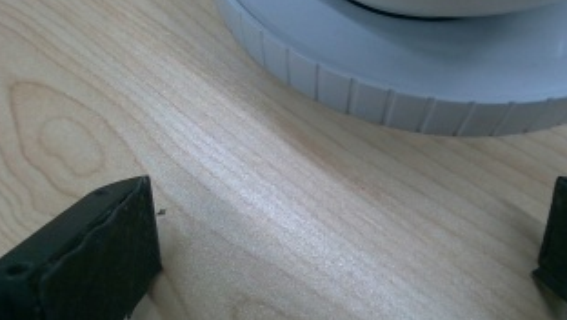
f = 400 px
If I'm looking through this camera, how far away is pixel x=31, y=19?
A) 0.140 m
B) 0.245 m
A) 0.140 m
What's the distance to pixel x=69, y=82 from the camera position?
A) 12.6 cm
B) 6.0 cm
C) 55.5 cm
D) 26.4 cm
A) 12.6 cm
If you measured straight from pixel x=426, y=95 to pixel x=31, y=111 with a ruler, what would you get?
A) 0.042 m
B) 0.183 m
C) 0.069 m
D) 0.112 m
D) 0.112 m
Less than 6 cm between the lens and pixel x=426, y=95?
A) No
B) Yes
A) No
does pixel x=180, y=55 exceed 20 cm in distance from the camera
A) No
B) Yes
A) No
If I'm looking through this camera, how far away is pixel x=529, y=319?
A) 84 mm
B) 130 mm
A) 84 mm
